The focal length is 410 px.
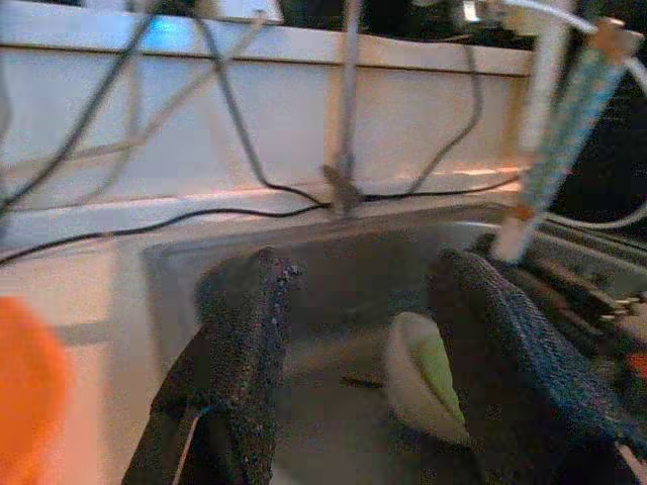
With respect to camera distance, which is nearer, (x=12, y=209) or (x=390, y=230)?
(x=12, y=209)

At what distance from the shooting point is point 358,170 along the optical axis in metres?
0.621

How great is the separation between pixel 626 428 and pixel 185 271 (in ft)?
1.287

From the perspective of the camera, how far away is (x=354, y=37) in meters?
0.476

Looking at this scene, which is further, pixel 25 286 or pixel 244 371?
pixel 25 286

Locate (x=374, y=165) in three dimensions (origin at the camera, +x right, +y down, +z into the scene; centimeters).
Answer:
(7.1, -12.2, 62.9)

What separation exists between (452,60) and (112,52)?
443 millimetres

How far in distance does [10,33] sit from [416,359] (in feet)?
1.658

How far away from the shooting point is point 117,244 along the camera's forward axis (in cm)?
45.2

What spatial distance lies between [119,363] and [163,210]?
0.260m

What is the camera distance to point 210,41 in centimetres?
42.5

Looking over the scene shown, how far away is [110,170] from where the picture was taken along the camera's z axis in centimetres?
45.4

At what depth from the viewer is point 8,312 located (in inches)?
7.82

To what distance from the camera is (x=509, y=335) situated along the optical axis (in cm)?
6.8

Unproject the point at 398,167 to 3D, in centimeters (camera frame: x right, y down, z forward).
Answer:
(11.2, -12.3, 65.0)

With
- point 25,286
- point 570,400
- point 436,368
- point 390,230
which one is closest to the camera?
point 570,400

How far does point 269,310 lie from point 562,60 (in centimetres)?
66.1

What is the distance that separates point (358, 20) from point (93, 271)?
1.296 ft

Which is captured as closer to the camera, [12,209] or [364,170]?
[12,209]

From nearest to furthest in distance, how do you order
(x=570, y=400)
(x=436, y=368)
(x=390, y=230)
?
(x=570, y=400), (x=436, y=368), (x=390, y=230)

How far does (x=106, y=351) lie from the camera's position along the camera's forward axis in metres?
0.281

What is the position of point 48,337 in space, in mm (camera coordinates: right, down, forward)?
(-126, 42, 181)

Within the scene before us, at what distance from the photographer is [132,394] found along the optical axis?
0.244 metres
